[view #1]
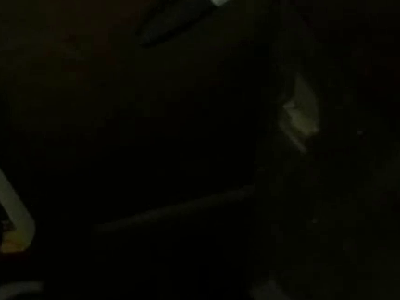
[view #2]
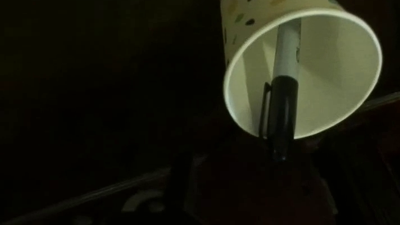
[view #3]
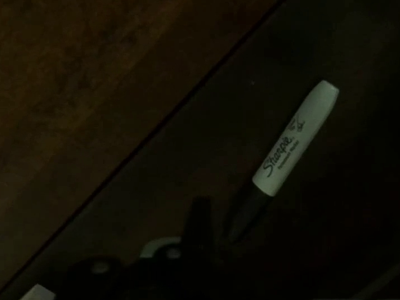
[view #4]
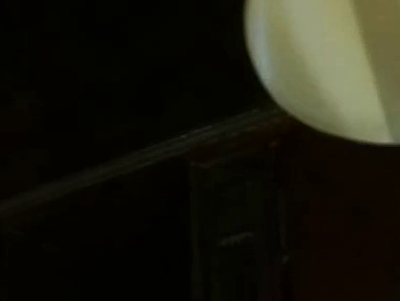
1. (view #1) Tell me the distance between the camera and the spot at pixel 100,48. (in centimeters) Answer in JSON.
{"result_cm": 42.0}
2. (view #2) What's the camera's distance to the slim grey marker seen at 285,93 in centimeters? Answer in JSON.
{"result_cm": 21.7}
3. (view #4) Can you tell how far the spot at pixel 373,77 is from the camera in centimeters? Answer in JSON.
{"result_cm": 17.8}
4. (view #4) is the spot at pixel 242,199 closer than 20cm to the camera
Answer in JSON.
{"result": false}
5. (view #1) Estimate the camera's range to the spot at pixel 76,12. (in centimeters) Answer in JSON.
{"result_cm": 40.8}
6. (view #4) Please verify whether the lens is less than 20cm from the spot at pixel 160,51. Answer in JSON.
{"result": false}
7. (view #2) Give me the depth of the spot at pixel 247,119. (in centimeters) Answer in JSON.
{"result_cm": 24.0}
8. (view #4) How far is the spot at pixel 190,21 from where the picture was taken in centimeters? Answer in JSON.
{"result_cm": 31.3}
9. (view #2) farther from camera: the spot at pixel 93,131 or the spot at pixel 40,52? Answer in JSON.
{"result": "spot at pixel 93,131"}
